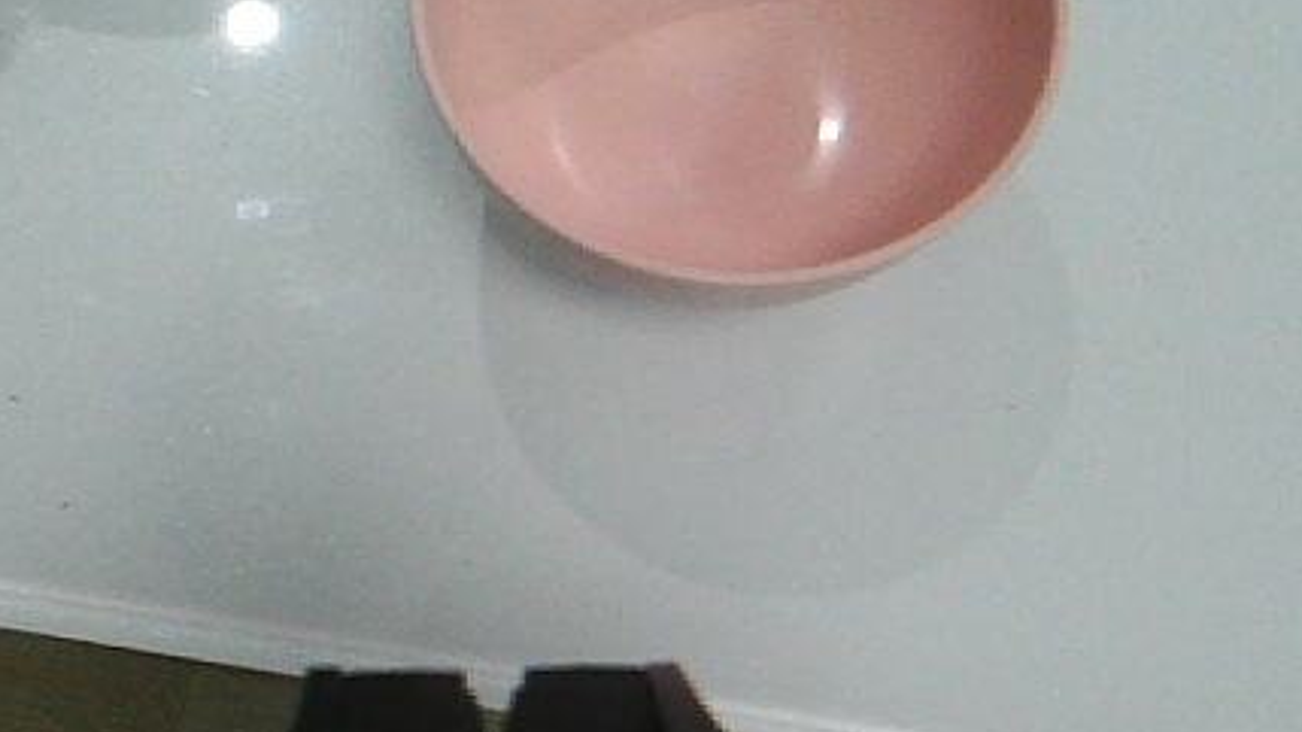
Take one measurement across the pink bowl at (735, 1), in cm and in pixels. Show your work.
Actual span: about 13.5 cm
Edges: (414, 4), (1060, 4)
Apparent span = 1060 - 414 = 646 px
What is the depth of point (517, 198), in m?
0.30
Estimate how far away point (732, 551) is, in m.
0.33
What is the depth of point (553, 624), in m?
0.33
